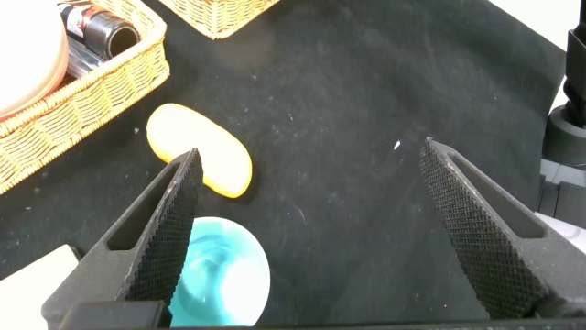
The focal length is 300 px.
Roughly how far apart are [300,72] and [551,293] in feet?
1.235

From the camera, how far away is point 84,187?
27.5 centimetres

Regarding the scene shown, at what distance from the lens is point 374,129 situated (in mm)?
391

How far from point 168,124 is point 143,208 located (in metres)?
0.218

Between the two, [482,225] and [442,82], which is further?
[442,82]

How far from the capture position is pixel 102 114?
0.979 feet

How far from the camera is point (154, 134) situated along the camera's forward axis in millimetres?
282

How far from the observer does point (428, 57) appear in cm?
48.4

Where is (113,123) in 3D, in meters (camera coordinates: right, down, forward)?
(-0.184, -0.043, 0.311)

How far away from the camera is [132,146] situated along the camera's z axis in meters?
0.306

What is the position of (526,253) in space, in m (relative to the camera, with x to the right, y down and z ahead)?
(0.059, 0.022, 0.073)

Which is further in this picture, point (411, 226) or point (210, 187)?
point (411, 226)

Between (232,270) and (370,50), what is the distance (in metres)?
0.378

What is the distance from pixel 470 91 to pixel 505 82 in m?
0.090

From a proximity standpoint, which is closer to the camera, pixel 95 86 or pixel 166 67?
pixel 95 86

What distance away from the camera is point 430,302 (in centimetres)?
30.7

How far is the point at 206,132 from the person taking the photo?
0.287 meters
